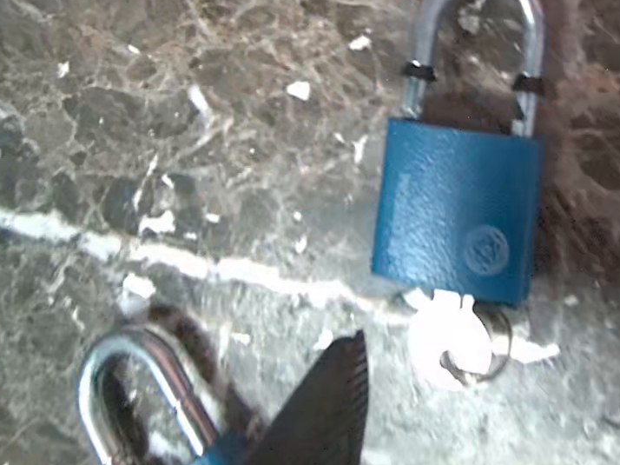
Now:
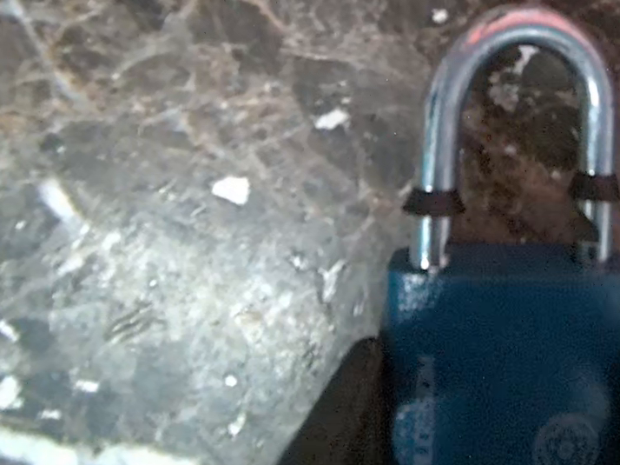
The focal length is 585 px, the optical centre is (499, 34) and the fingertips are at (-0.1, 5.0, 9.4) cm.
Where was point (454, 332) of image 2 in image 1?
[421, 160]
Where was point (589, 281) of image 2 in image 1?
[514, 138]
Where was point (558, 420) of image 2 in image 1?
[482, 229]
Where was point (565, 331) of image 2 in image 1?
[492, 168]
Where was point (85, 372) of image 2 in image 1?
[211, 209]
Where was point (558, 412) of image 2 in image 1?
[483, 224]
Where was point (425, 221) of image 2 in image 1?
[407, 80]
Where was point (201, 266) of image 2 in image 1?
[280, 140]
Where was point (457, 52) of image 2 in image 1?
out of view
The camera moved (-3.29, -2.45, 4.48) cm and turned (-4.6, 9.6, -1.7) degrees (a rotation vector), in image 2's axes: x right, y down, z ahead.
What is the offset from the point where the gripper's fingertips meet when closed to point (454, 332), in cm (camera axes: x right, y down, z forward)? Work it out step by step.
In image 1: (421, 160)
Lens distortion: small
Corrected for the turn = (421, 160) rotated by (4.6, -9.6, 1.7) degrees = (317, 111)
Parallax in y = 111 - 332 = -221 px
Pixels from centre = 111 - 34 = 77 px
Depth = (focal length * move down - pixels from centre * move ahead) / parallax = (585 * (-2.45) - 77 * 4.48) / (-221) = (-1433.25 - 344.96) / (-221) = -1778.21 / (-221) = 8.0 cm
Right of the camera: about -0.6 cm
Down from the camera: about 3.8 cm
Offset = (right, down, depth) - fingertips = (-0.6, 3.8, 8.0) - (-0.1, 5.0, 9.4) = (-0.5, -1.2, -1.4) cm
Is that point where the fingertips would close? maybe
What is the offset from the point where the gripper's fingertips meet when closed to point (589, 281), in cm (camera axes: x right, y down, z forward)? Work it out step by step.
In image 1: (514, 138)
Lens distortion: small
Corrected for the turn = (514, 138) rotated by (4.6, -9.6, 1.7) degrees = (413, 90)
Parallax in y = 90 - 281 = -191 px
Pixels from centre = 90 - 34 = 56 px
Depth = (focal length * move down - pixels from centre * move ahead) / parallax = (585 * (-2.45) - 56 * 4.48) / (-191) = (-1433.25 - 250.88) / (-191) = -1684.13 / (-191) = 8.8 cm
Right of the camera: about 1.3 cm
Down from the camera: about 3.5 cm
Offset = (right, down, depth) - fingertips = (1.3, 3.5, 8.8) - (-0.1, 5.0, 9.4) = (1.4, -1.5, -0.6) cm
Is that point where the fingertips would close? maybe
